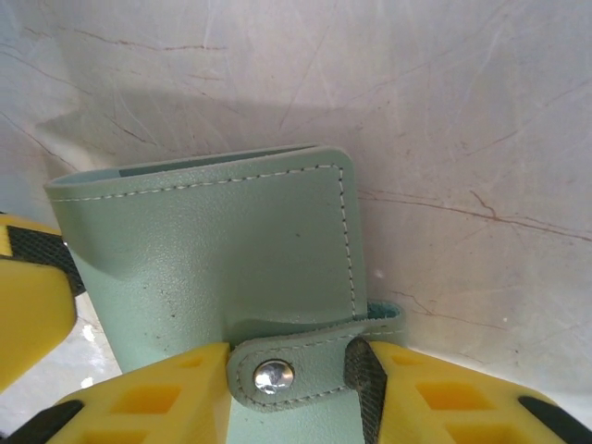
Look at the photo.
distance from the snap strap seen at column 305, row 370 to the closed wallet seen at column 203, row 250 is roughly 1.5 in
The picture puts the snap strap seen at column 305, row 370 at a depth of 3.5 in.
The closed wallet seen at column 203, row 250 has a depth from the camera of 3.3 in.
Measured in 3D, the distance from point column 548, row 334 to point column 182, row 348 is 3.5 in.
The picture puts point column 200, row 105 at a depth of 3.5 in.
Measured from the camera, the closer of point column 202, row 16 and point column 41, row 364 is point column 202, row 16.
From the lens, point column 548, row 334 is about 3.2 in away.
